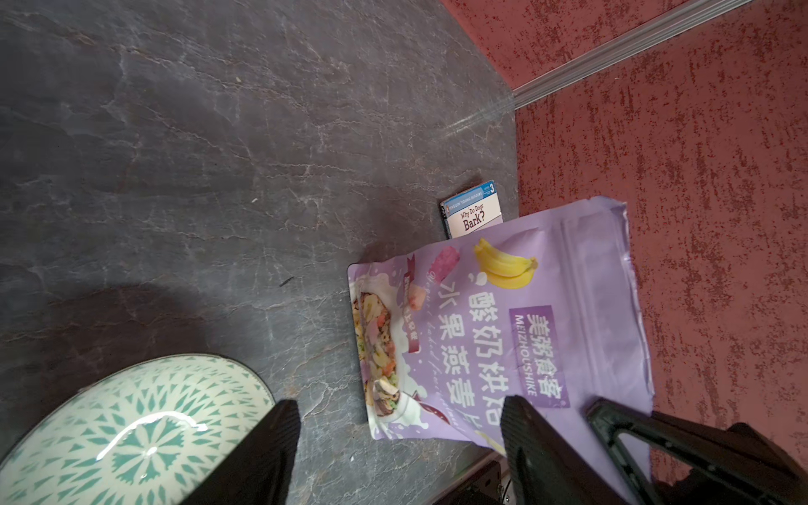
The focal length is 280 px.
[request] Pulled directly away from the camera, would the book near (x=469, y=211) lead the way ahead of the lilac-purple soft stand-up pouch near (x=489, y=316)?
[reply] Yes
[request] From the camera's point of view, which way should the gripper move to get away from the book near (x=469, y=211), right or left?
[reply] Left
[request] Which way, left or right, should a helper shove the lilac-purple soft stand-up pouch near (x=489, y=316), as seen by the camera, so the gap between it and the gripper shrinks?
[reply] Left
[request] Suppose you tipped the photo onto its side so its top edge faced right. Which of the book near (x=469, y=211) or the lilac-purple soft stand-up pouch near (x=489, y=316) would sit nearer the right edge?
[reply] The book
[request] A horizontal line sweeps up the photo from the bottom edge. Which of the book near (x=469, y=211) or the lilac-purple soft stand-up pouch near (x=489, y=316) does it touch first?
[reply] The lilac-purple soft stand-up pouch
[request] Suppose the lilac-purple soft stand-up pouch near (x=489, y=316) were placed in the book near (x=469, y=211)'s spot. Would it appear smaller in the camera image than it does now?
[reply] Yes
